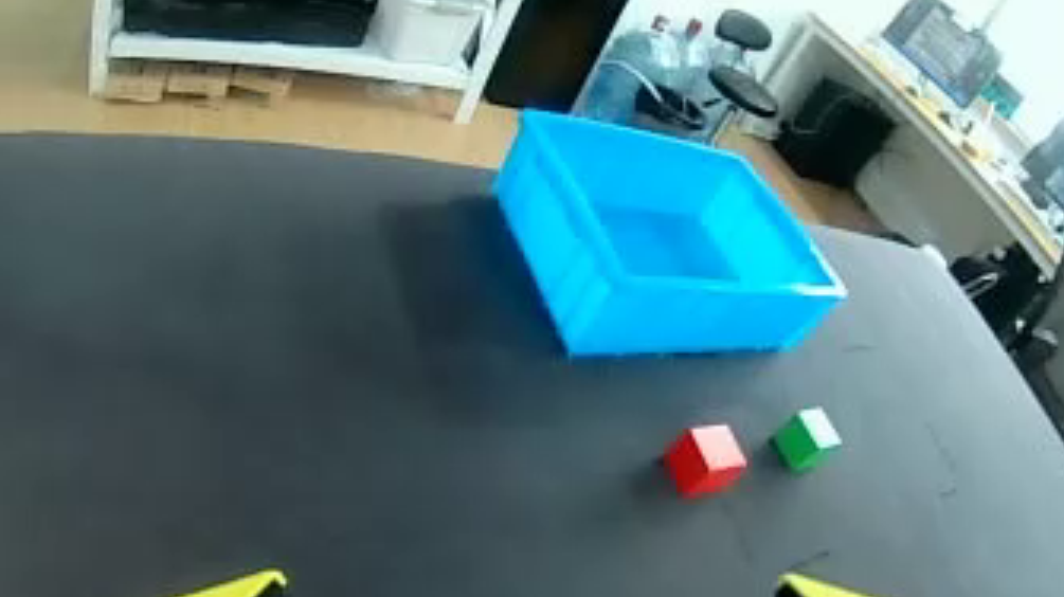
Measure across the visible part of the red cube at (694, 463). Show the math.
True size ≈ 4.6 cm
Opposite edges: (668, 477), (739, 442)
Size in pixels = √((739 - 668)² + (477 - 442)²) = 79 px
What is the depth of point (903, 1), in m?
2.531
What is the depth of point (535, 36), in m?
1.981
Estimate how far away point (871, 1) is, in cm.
249.6
